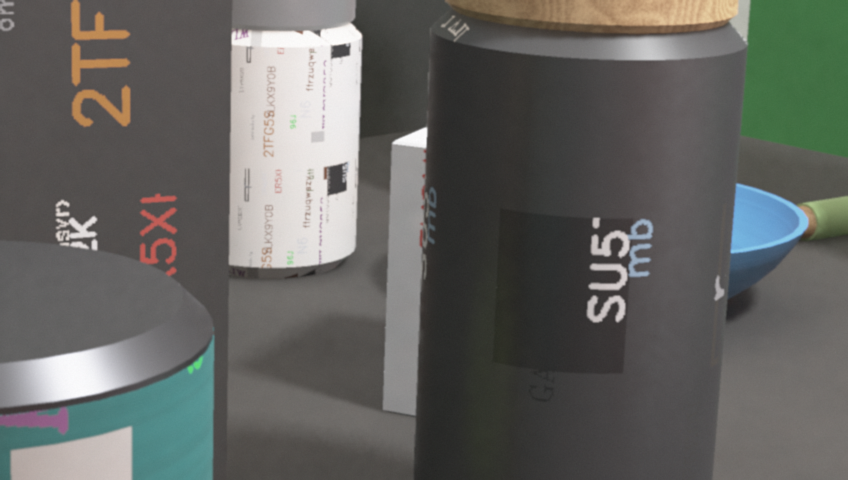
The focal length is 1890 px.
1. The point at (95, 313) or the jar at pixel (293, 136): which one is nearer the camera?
the point at (95, 313)
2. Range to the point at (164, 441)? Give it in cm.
23.6 cm
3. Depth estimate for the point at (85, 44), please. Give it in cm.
41.4 cm
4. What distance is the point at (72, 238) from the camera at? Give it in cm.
42.4 cm
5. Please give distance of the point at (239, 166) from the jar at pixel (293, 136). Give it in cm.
2.3 cm
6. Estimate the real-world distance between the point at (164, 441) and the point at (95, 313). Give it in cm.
2.0 cm
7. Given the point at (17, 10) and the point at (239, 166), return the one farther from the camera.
the point at (239, 166)
